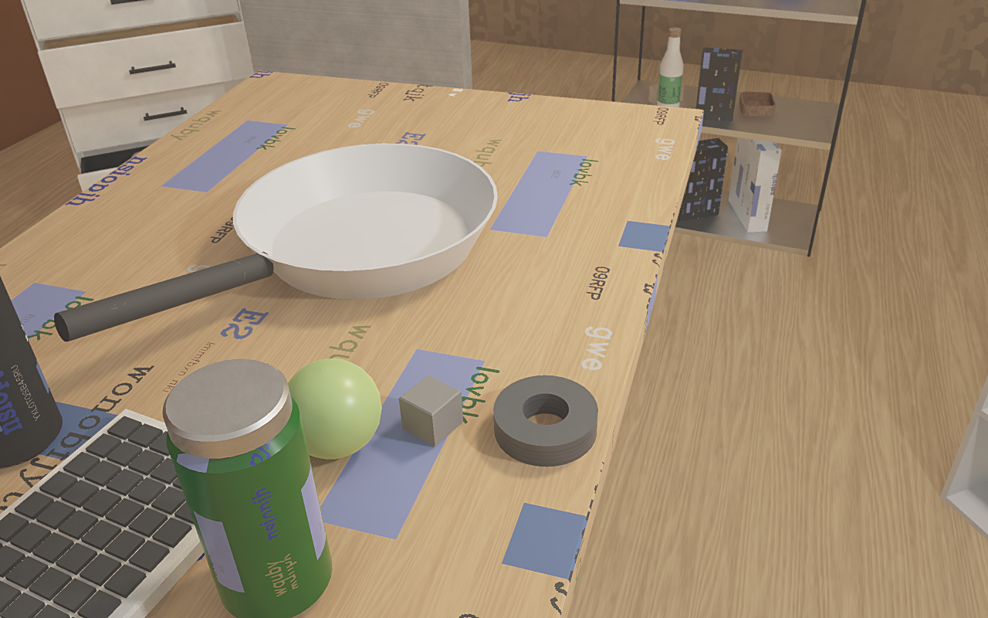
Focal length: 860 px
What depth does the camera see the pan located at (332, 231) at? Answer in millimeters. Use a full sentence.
The distance between the lens and the pan located at (332, 231) is 825 mm.
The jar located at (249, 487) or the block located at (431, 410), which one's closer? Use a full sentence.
Looking at the block located at (431, 410) and the jar located at (249, 487), what sits nearer the lens is the jar.
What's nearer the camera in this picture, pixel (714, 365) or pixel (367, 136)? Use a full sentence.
Of pixel (714, 365) and pixel (367, 136), nearest the camera position is pixel (367, 136).
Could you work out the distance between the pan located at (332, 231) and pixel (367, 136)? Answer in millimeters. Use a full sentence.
Measured in 3D, the distance from the pan located at (332, 231) to pixel (367, 136) is 226 mm.
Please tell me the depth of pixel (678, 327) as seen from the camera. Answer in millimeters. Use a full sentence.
The photo places pixel (678, 327) at a depth of 2119 mm.
